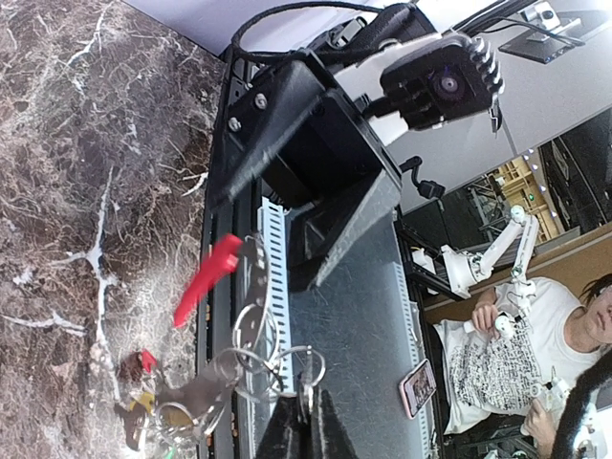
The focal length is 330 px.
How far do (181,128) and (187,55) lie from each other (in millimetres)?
167

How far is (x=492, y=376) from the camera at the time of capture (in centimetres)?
71.5

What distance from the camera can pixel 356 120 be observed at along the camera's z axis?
167 mm

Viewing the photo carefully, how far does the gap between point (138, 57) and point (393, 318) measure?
613mm

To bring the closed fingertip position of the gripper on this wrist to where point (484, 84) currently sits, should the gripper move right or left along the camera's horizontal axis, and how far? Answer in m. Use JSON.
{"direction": "right", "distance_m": 0.078}

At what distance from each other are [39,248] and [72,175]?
0.081 metres

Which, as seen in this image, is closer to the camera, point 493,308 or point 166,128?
point 166,128

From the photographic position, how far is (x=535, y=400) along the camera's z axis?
0.613 metres

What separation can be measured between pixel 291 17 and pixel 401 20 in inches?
17.27

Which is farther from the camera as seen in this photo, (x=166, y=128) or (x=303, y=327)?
(x=303, y=327)

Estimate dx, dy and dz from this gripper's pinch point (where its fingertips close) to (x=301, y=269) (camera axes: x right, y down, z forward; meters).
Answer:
(-0.001, -0.036, 0.059)

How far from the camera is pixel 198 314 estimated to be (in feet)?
1.021

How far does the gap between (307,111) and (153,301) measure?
0.751 ft

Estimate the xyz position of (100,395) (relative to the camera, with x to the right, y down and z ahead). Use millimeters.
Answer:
(-158, 131, 208)

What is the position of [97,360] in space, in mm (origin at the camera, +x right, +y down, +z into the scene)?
(-163, 105, 218)

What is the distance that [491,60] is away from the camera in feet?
0.368

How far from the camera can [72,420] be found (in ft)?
0.592

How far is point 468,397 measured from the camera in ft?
2.409

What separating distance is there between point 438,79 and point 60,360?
30.7 cm

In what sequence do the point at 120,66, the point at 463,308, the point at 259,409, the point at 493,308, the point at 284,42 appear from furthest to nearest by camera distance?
the point at 463,308 > the point at 493,308 > the point at 284,42 > the point at 120,66 > the point at 259,409

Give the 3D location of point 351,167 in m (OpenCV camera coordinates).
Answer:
(0.030, -0.035, 0.178)

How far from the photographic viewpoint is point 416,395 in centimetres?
53.8

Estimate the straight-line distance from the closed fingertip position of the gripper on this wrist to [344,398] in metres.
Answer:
0.367

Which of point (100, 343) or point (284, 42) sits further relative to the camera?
point (284, 42)

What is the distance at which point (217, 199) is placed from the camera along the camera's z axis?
4.52 inches

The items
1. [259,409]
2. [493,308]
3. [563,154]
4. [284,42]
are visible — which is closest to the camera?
[259,409]

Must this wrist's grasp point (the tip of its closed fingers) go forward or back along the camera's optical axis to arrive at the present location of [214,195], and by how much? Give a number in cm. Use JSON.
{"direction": "forward", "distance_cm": 2.4}
